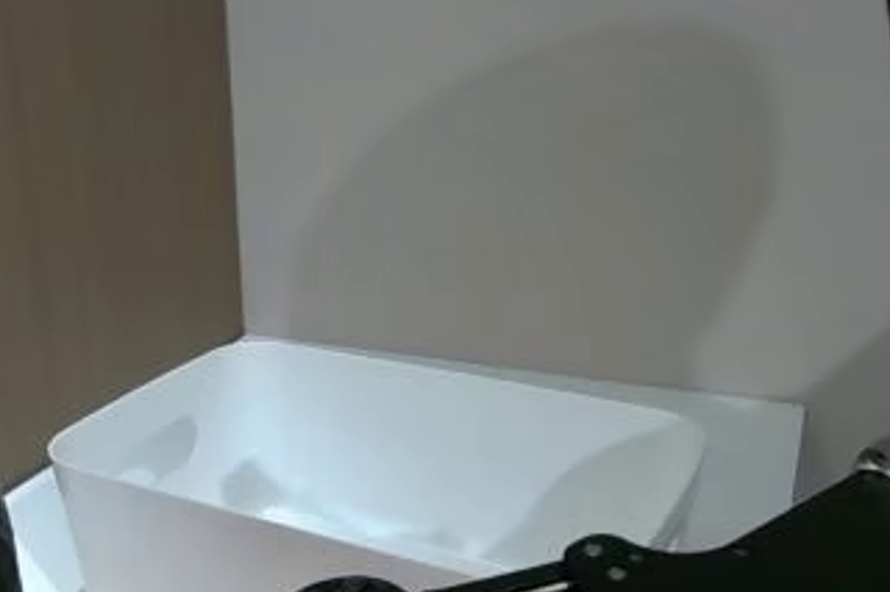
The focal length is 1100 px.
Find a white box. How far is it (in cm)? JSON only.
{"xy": [268, 468], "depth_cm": 71.1}
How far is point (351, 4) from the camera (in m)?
0.90
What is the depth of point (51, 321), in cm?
79.2
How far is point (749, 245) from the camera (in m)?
0.84
